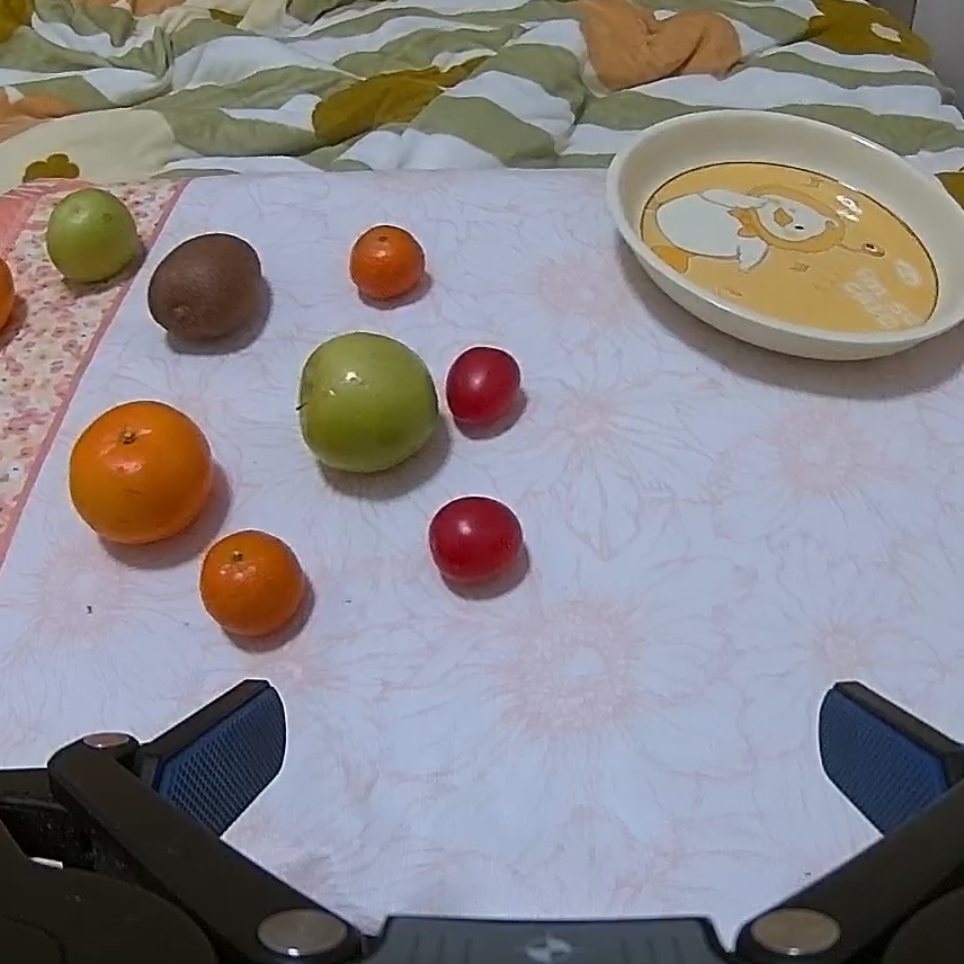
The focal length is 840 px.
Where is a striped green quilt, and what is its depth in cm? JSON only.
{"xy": [337, 43], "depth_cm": 95.5}
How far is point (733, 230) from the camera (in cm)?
43.0
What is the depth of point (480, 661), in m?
0.290
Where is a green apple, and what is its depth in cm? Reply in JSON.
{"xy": [367, 404], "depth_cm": 30.6}
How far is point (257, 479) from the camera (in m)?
0.333
